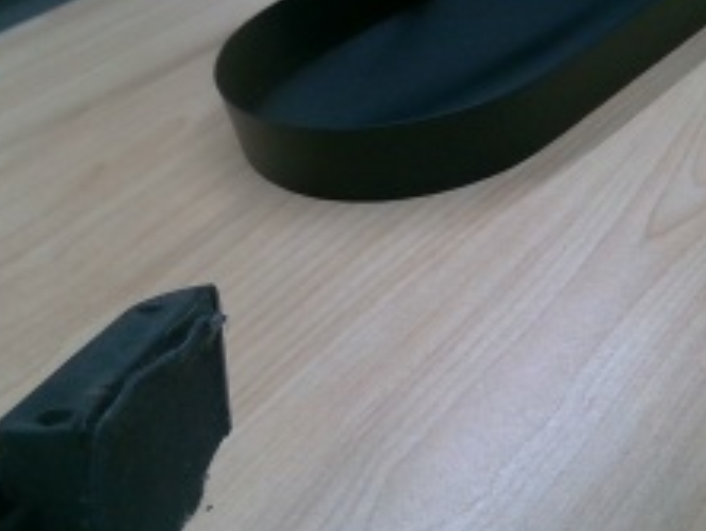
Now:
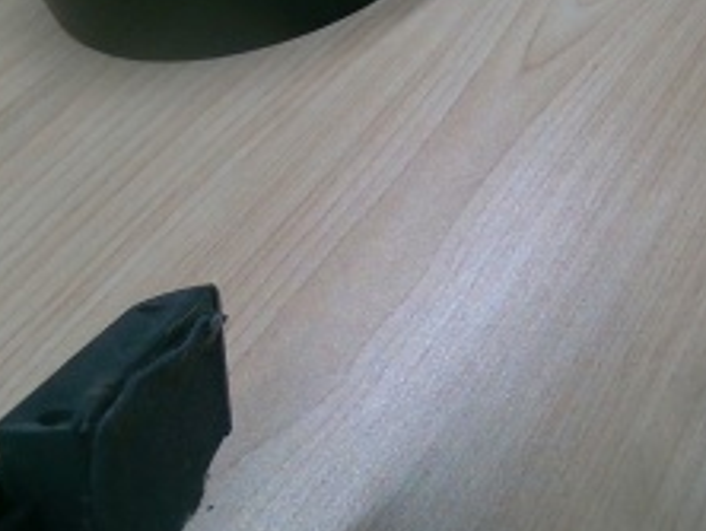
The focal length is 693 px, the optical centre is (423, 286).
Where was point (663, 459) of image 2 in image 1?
out of view
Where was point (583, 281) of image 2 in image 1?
[700, 427]
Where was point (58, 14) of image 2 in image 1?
[253, 155]
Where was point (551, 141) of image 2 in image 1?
[671, 301]
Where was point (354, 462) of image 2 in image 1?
out of view
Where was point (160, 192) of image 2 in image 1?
[331, 312]
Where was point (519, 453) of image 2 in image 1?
out of view
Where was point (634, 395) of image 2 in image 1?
out of view
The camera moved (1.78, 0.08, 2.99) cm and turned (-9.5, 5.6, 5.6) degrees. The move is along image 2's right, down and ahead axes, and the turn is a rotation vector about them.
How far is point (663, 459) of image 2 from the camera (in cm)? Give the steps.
Match in image 1: out of view, so can't triangulate
Estimated depth ≈ 11.8 cm
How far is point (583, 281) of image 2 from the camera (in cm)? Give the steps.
Match in image 1: (700, 427)
Lens distortion: small
Without the rotation = (700, 427) rotated by (9.5, -5.6, -5.6) degrees = (627, 285)
Parallax in x = 627 - 583 = 44 px
Pixels from centre = 627 - 423 = 204 px
Depth = (focal length * move right - pixels from centre * move ahead) / parallax = (693 * 1.78 - 204 * 2.99) / 44 = (1233.54 - 609.96) / 44 = 623.58 / 44 = 14.2 cm
